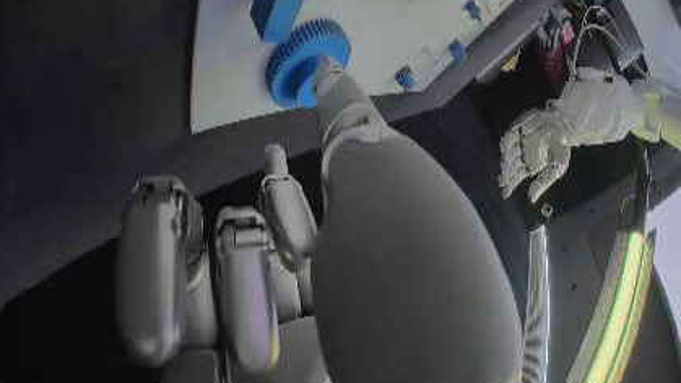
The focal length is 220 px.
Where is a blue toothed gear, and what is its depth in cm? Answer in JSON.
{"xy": [293, 65], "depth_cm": 12.6}
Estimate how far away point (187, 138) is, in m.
0.142
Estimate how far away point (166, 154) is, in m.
0.137
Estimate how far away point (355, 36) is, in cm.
15.1
